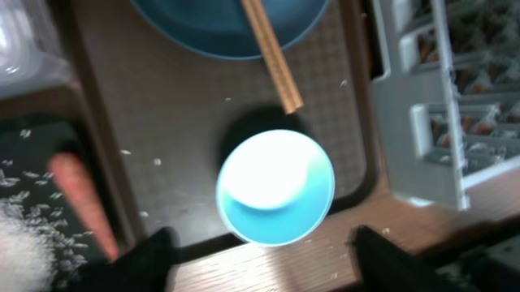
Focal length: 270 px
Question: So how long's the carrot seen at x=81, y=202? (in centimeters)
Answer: 10.9 cm.

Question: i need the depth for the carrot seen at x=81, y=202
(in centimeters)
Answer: 24.6 cm.

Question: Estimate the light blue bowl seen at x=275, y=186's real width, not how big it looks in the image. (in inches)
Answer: 4.8 in.

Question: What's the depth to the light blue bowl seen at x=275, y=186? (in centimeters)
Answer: 31.0 cm.

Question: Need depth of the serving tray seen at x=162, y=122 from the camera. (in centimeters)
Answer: 27.5 cm.

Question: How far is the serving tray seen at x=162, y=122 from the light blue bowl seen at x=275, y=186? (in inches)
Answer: 5.7 in.

